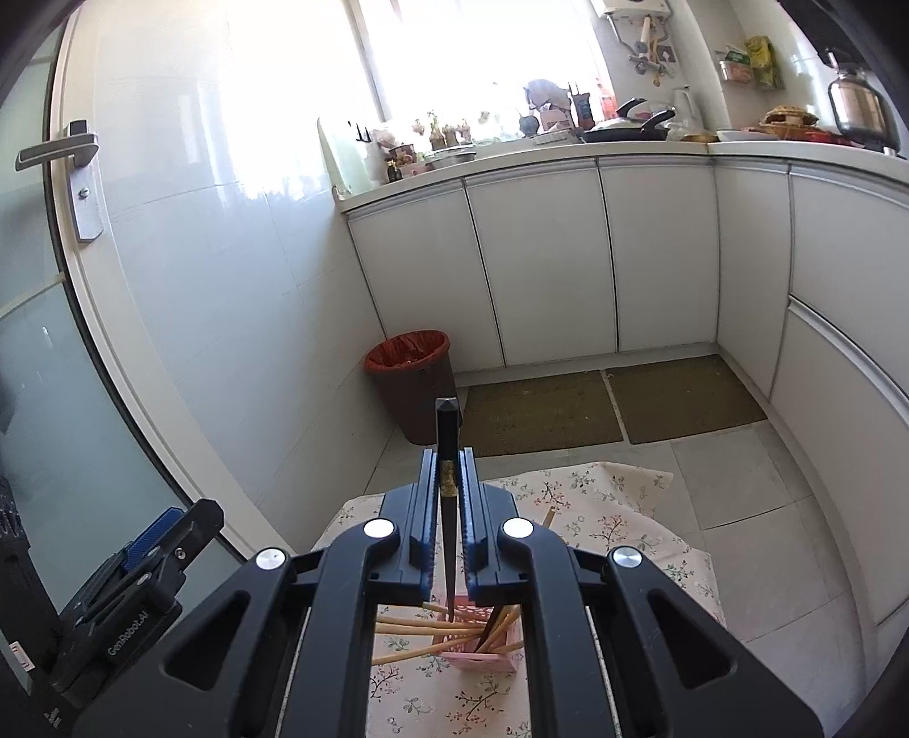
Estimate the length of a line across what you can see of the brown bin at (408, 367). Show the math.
Actual span ≈ 22.8 cm
Edge pixels: (385, 405), (451, 369)
Span in pixels = √((451 − 385)² + (405 − 369)²) = 75 px
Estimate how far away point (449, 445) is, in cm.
12.0
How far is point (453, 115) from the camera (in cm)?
128.4
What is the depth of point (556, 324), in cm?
110.5
